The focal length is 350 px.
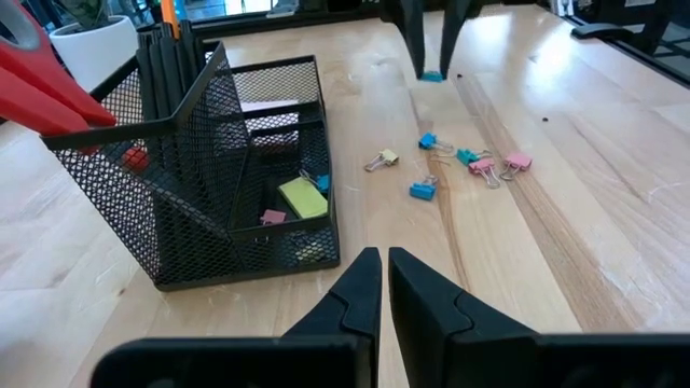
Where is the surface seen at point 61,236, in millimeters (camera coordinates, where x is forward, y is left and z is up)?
(241, 200, -27)

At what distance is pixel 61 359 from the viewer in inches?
6.65

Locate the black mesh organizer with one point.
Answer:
(216, 171)

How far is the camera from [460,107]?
12.37 inches

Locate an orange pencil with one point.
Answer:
[168, 13]

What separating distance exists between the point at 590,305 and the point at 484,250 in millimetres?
52

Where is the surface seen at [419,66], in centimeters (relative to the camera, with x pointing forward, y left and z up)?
(26.4, -5.5, 10.0)

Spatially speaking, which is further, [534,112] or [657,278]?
[534,112]

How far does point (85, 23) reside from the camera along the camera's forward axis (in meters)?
0.44

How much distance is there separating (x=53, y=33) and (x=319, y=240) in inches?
19.54

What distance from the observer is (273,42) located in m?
0.54

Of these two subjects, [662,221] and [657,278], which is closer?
[657,278]

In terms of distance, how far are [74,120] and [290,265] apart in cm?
11.5

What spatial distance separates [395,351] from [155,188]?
0.13 meters

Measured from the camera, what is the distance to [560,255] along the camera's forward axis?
18.1 cm

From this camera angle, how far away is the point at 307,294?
181 millimetres

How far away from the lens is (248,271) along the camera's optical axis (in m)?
0.19

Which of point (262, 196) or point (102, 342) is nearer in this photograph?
point (102, 342)

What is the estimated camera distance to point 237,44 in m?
0.56
